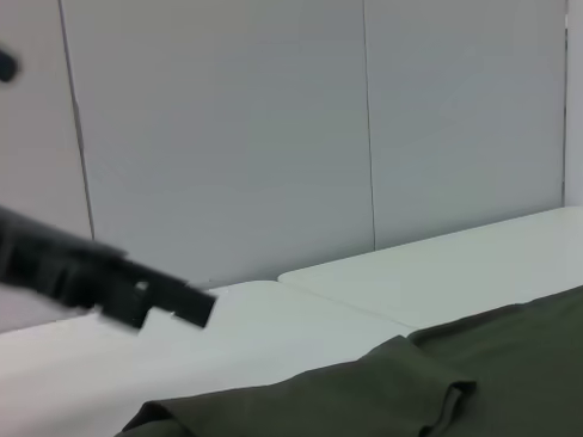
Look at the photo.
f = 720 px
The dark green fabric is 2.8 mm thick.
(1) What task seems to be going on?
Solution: Handling cloth, perhaps folding it
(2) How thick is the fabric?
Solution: 2.8 mm
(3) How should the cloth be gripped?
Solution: Pinch a raised fold gently
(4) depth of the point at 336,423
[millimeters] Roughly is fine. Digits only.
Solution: 479
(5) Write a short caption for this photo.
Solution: A black gripper hovers near dark green fabric on a white table.
